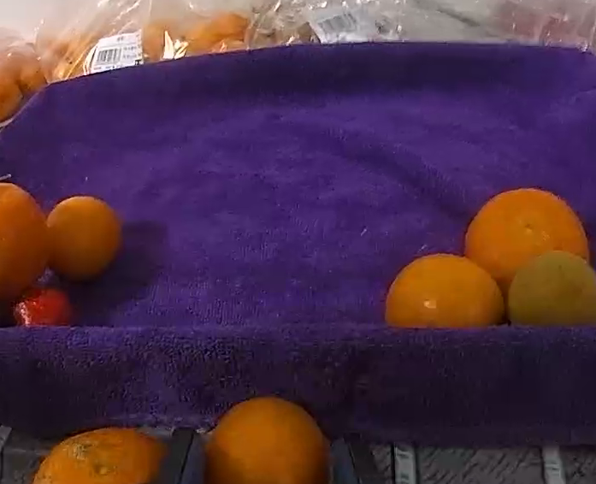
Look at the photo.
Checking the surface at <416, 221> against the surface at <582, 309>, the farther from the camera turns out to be the surface at <416, 221>.
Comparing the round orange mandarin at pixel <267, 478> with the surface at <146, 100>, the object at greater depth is the surface at <146, 100>.
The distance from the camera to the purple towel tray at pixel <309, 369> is 12.1 cm.
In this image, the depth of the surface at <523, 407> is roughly 11.8 cm.
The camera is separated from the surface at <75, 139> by 27.8 cm.
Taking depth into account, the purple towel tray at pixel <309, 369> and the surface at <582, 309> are 7.2 cm apart.
